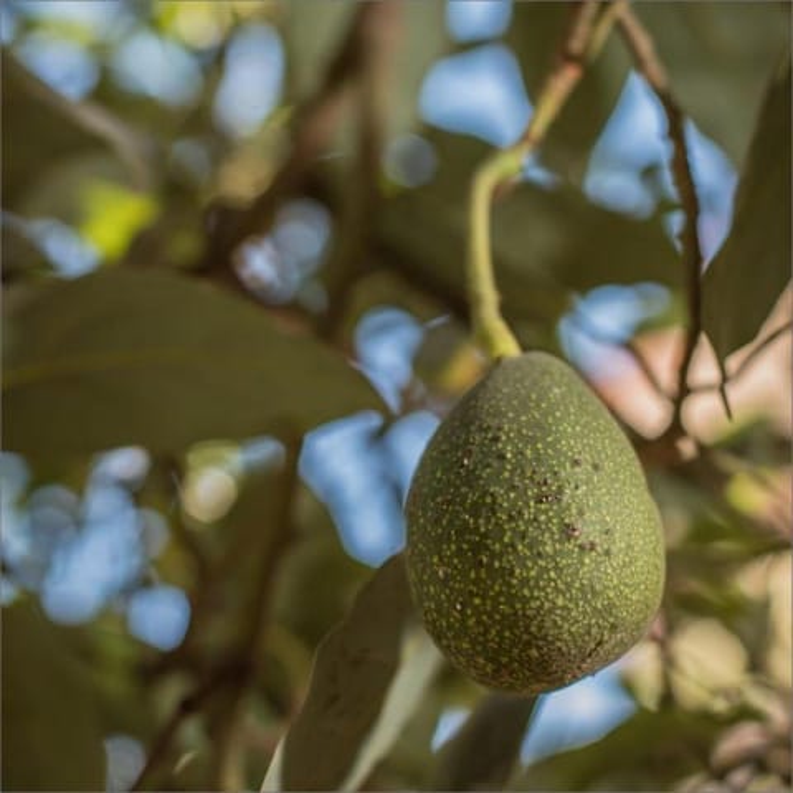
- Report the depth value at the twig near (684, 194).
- about 79.9 cm
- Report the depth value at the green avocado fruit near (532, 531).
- about 70.0 cm
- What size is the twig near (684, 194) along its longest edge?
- about 13.4 cm
